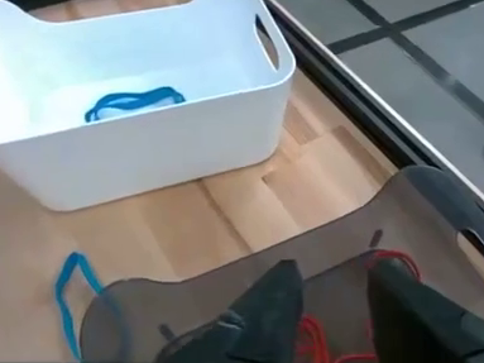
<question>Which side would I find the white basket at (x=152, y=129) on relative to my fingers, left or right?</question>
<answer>Left for the white basket at (x=152, y=129).</answer>
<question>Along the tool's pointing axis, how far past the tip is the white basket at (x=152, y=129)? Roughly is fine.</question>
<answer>15 centimeters from the fingertips.</answer>
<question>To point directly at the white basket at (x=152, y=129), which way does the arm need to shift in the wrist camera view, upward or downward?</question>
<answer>Up, as the camera sees it.</answer>
